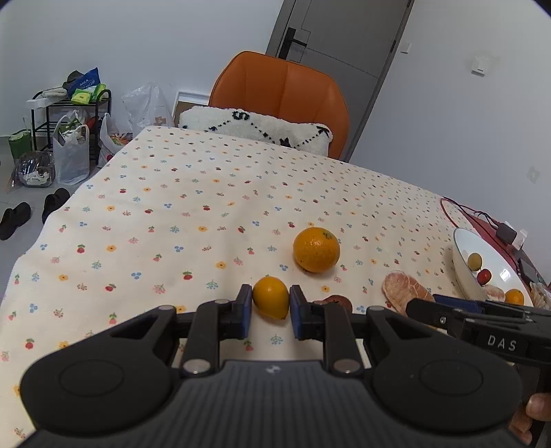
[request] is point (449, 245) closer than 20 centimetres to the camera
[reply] Nope
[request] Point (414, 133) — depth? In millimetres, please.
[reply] 1297
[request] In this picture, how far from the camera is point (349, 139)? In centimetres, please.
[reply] 188.1
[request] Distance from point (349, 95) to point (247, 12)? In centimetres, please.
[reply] 94.9
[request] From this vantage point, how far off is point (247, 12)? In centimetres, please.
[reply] 118.2
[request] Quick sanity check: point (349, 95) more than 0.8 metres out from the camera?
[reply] Yep
